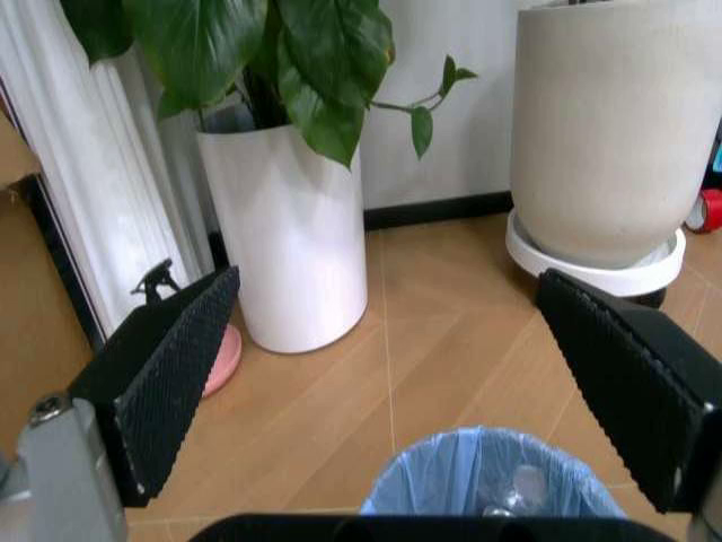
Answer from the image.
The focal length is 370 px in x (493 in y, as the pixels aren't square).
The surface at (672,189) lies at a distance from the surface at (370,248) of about 77.0 cm.
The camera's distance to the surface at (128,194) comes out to 79.2 cm.
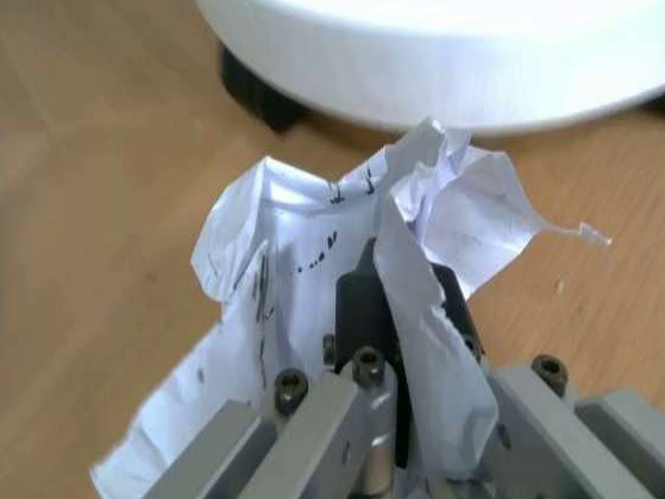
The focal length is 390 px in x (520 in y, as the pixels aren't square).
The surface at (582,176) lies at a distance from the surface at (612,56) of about 9.6 cm.
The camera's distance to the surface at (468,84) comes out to 14.3 cm.
